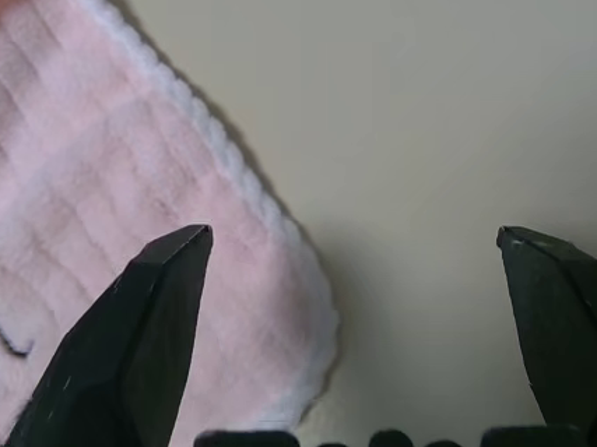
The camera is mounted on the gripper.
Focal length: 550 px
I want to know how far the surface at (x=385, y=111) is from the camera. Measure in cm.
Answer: 16.8 cm.
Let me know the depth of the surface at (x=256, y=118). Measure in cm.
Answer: 17.6 cm.
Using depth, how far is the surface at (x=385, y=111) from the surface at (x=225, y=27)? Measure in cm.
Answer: 6.3 cm.
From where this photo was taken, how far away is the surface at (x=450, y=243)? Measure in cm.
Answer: 15.7 cm.
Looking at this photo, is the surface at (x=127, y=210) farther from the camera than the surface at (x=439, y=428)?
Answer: Yep.
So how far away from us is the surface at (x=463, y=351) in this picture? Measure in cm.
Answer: 15.2 cm.
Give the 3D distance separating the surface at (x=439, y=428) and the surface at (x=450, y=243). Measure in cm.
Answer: 5.0 cm.
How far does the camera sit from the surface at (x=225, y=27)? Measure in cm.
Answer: 18.4 cm.
